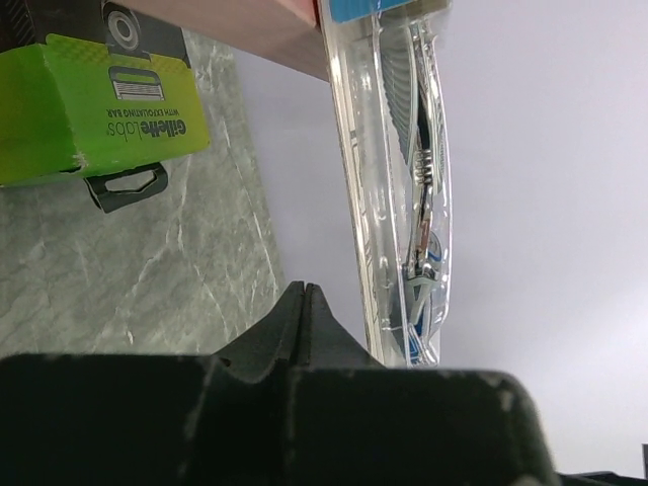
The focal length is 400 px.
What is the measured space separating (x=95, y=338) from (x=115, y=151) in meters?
0.132

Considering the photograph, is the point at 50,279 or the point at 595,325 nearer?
the point at 50,279

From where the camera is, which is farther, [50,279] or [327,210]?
[327,210]

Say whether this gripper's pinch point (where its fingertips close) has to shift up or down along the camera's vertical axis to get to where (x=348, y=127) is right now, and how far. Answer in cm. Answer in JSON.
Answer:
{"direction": "up", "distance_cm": 4.8}

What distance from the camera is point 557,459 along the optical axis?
586 mm

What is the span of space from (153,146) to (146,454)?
187 mm

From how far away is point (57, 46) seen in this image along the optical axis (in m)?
0.144

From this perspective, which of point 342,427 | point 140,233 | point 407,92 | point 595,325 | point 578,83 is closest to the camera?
point 342,427

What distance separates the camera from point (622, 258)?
46.8 centimetres

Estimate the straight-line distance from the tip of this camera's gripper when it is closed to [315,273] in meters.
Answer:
0.417

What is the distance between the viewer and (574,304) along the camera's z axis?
1.639ft

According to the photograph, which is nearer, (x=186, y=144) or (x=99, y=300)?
(x=186, y=144)

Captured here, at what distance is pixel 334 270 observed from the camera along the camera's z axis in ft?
1.830

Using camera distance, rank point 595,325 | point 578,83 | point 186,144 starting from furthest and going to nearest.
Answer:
1. point 595,325
2. point 578,83
3. point 186,144

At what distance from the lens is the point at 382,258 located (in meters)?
0.112

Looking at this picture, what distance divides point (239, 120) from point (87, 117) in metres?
0.309

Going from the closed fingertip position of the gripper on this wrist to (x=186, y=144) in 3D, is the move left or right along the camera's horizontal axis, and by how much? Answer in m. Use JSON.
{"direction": "left", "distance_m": 0.068}

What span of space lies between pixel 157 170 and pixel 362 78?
0.159 metres

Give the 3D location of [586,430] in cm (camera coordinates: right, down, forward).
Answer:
(37.8, 26.5, 56.0)

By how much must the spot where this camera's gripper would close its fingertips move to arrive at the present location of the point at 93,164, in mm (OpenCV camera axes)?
(-87, -50, 10)

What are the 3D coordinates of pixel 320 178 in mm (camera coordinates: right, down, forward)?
(-3, -87, 516)

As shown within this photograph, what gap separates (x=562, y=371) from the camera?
21.09 inches

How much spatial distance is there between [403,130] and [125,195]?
15.0 centimetres

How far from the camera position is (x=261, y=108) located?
1.639 feet

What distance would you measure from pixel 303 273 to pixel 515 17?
1.294ft

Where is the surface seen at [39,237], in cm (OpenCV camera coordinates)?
(-15.4, -0.4, 21.4)

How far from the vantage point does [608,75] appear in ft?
1.341
